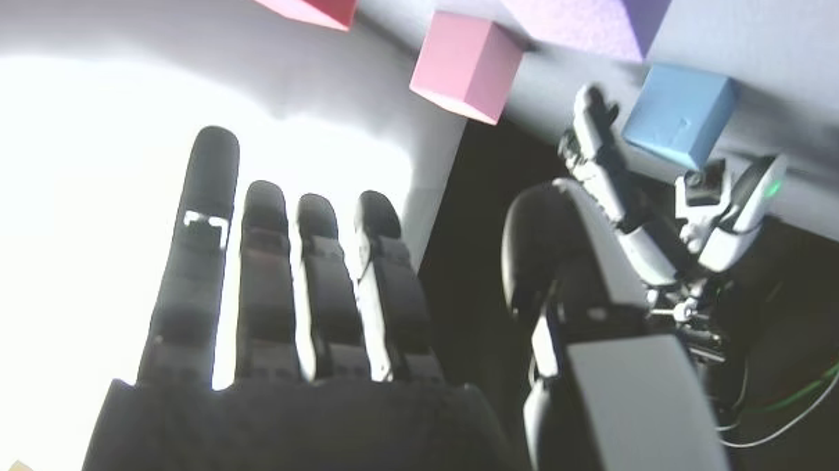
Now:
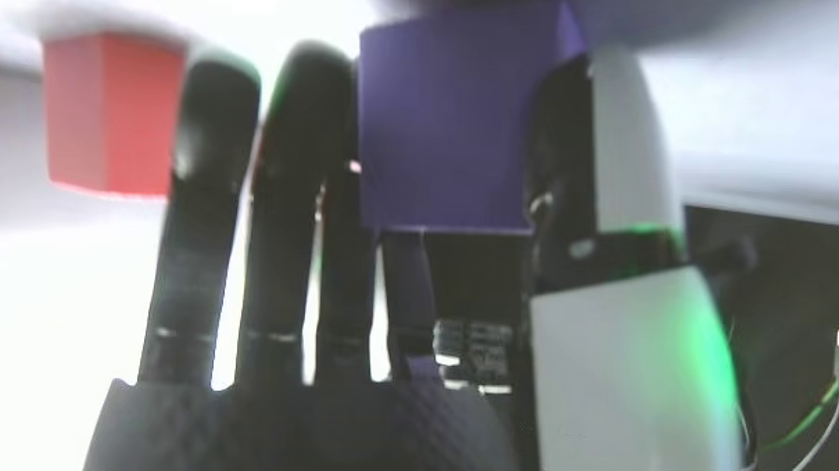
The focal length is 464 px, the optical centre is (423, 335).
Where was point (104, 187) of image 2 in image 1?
out of view
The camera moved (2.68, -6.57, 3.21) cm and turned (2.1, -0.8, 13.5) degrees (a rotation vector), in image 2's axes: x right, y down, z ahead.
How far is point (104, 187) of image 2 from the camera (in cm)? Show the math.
Same point in image 1: out of view, so can't triangulate
Depth by eye ≈ 15.5 cm
